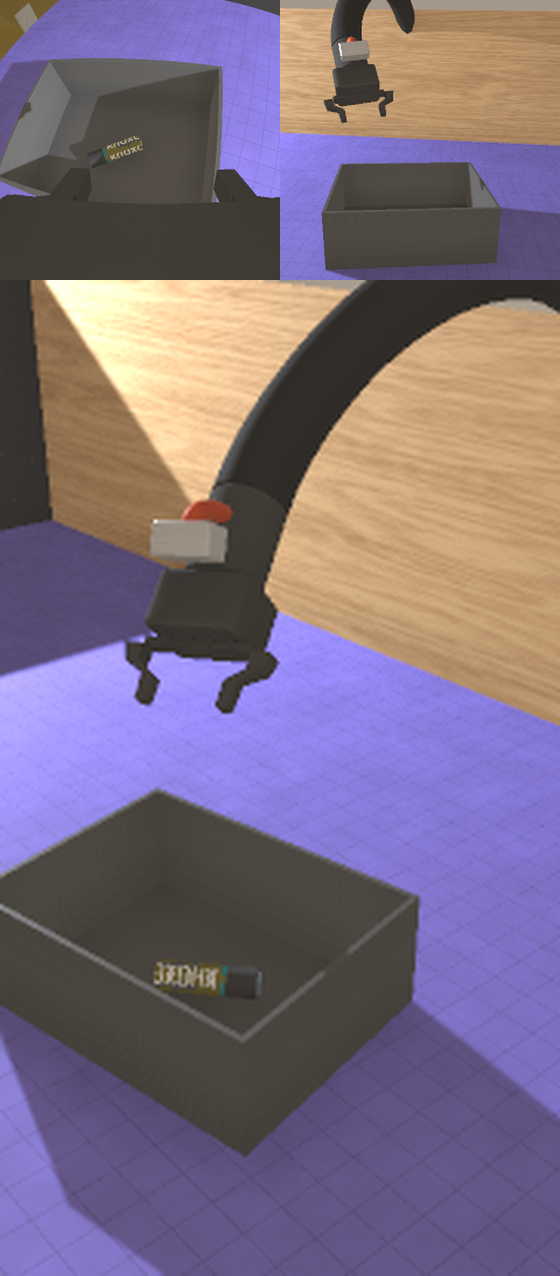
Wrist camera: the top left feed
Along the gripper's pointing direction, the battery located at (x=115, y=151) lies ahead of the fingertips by 6.3 inches.
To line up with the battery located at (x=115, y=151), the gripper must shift left.
